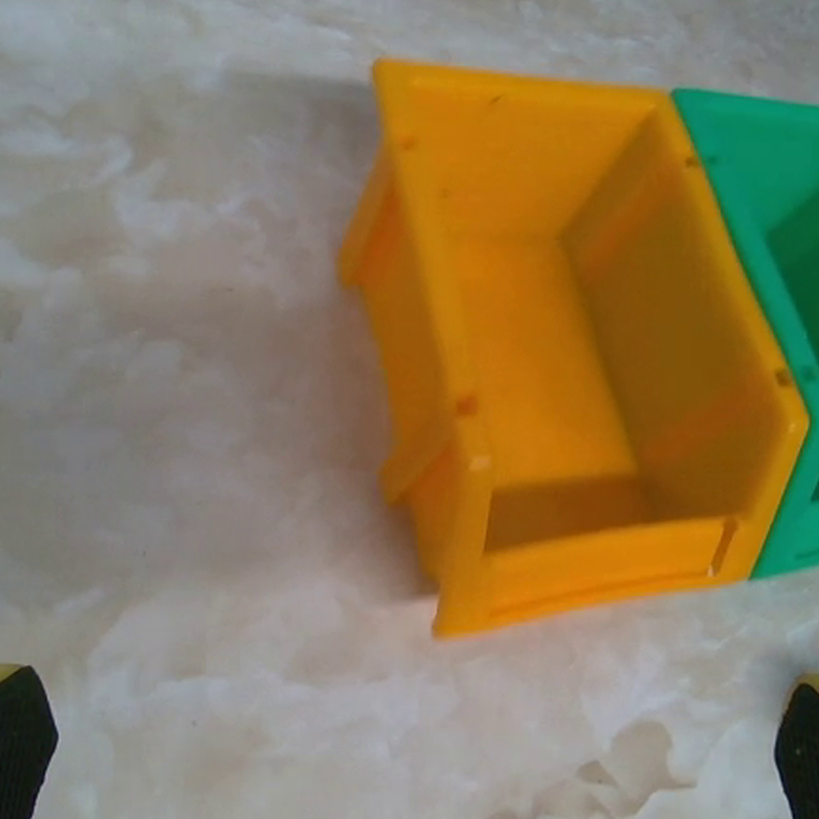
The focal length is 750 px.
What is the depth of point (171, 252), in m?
0.280
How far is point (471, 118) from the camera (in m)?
0.263
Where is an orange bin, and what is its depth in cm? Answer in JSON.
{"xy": [600, 420], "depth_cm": 30.5}
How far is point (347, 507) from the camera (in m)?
0.262
